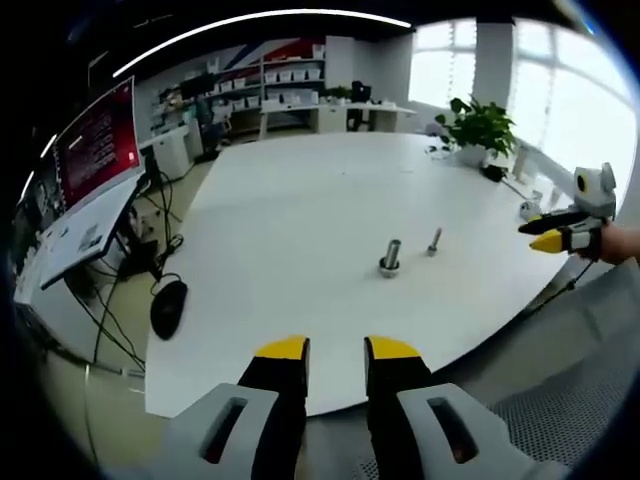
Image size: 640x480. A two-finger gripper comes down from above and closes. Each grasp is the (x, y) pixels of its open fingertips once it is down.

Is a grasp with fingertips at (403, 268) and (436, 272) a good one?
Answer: No

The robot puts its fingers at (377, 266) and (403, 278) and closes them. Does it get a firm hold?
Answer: No

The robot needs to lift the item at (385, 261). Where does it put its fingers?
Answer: [[374, 254], [408, 259]]

